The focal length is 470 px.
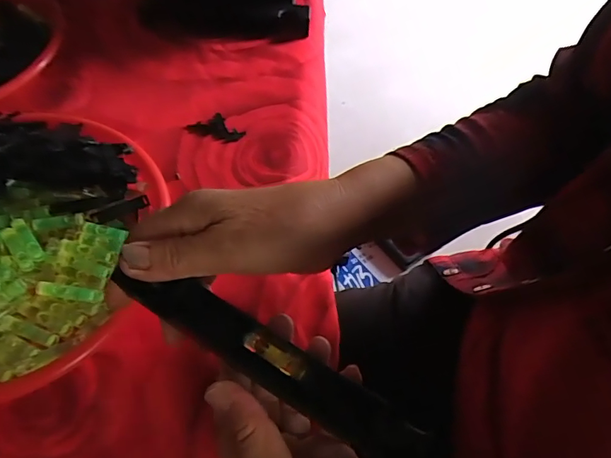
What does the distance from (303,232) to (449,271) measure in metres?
0.233

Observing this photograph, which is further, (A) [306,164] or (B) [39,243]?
(A) [306,164]

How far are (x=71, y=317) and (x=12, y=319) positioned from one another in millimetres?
41

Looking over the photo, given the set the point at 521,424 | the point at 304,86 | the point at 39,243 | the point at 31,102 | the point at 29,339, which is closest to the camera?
the point at 521,424

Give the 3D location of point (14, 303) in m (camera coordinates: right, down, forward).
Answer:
(-0.211, 0.054, 0.342)

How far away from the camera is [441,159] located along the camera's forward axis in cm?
29.4

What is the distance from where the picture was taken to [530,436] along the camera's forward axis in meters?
0.281

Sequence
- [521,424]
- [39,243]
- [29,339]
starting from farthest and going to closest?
[39,243] > [29,339] > [521,424]

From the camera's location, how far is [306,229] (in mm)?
252

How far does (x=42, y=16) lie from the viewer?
541 mm

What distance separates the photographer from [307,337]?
0.373 metres

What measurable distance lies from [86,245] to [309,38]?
1.200 ft

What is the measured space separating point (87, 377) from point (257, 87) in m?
0.335

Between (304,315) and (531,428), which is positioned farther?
(304,315)

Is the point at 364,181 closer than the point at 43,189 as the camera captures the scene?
Yes

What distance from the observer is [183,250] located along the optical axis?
0.254 meters

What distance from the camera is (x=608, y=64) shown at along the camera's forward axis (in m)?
0.266

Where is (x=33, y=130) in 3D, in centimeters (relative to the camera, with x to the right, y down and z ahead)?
(-23.7, -8.6, 40.9)

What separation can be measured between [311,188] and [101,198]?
0.671 feet

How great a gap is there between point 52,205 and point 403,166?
0.282 m

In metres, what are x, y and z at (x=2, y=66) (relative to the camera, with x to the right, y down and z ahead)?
(-0.301, -0.162, 0.469)

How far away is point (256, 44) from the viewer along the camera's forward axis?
21.64 inches

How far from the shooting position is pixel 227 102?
0.502 meters
